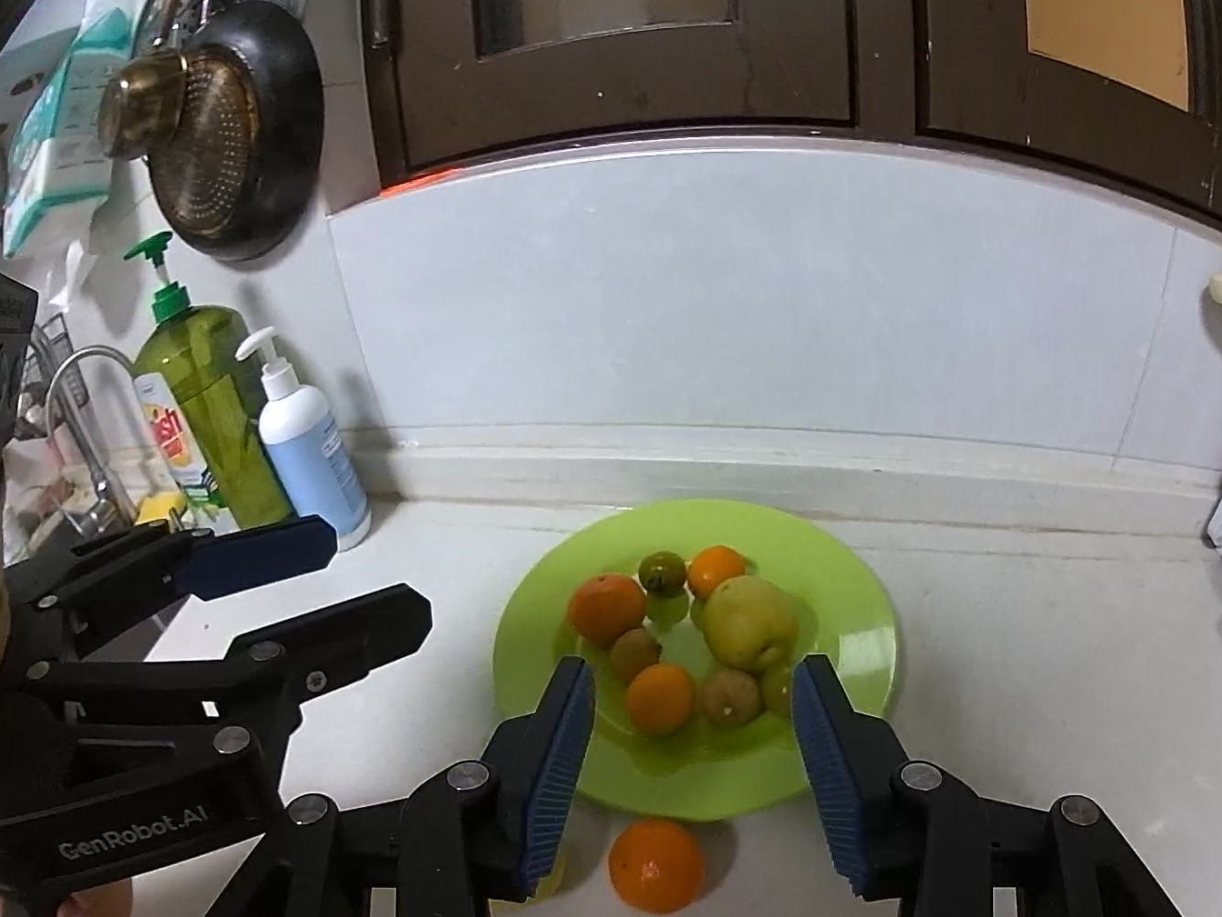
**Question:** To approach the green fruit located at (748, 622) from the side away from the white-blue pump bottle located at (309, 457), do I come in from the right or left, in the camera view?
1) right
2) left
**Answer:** 1

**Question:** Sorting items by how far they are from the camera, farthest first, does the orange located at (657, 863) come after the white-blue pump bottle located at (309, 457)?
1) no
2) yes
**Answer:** 2

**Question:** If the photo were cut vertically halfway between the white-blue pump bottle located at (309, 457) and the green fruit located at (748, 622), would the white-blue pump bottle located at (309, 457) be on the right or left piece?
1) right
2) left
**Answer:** 2

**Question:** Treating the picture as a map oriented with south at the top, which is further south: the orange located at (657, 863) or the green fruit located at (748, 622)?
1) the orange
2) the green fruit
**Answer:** 2

